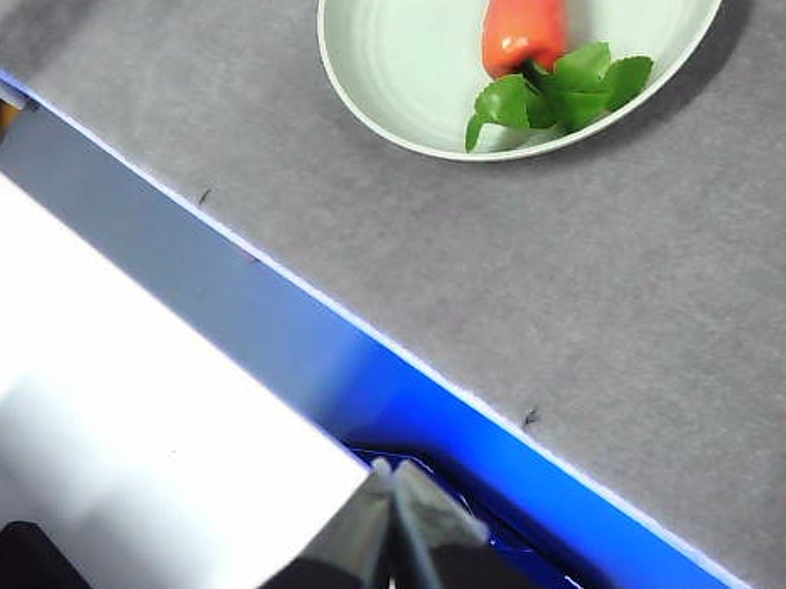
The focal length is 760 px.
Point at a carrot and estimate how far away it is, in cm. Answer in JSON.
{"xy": [525, 29], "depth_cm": 33.2}
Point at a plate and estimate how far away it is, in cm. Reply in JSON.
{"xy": [402, 9], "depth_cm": 40.5}
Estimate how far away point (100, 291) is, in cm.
41.3
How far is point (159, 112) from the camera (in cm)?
43.8
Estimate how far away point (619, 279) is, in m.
0.329
